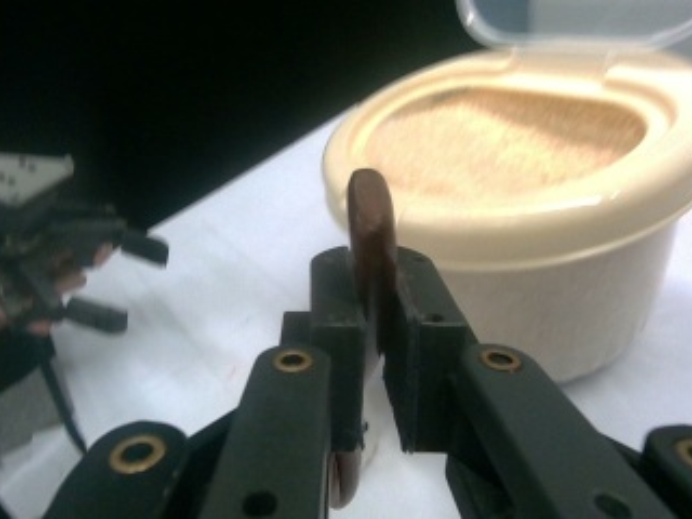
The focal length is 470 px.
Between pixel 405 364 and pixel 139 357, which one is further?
pixel 139 357

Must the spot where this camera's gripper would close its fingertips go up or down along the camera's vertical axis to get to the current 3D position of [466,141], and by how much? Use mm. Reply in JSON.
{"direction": "up", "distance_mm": 76}

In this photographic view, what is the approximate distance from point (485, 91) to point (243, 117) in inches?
40.39

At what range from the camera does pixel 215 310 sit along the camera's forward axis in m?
0.434

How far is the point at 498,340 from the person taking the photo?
24.7cm

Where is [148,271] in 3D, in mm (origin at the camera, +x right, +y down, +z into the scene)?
(-220, 13, 512)

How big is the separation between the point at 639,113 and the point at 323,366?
234 mm

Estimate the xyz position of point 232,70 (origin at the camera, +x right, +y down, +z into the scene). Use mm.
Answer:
(-286, -476, 1167)

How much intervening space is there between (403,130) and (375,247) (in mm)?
219

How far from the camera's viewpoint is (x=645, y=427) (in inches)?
10.30

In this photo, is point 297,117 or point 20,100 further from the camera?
point 297,117

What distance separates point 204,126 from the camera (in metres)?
1.173

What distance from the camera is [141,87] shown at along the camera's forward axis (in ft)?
3.443

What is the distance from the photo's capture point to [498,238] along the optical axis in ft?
0.638

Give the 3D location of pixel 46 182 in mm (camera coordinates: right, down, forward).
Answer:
(-214, -55, 325)

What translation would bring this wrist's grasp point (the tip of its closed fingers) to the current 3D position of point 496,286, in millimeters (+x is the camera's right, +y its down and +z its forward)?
(66, 6, 109)

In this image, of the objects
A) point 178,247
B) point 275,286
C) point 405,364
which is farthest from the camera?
point 178,247

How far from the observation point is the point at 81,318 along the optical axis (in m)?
0.316

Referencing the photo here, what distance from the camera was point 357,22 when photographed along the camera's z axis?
1344mm

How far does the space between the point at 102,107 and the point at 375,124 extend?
37.09 inches

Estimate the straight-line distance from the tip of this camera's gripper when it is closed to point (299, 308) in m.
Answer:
0.301

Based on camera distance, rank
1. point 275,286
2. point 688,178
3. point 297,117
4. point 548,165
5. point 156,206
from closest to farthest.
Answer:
point 688,178, point 548,165, point 275,286, point 156,206, point 297,117

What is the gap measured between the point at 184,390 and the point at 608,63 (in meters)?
0.361

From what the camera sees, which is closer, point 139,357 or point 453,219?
point 453,219

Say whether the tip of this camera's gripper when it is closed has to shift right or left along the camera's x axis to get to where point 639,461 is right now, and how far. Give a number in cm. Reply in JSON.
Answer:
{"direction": "right", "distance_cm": 3.3}

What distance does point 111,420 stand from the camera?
1.196 ft
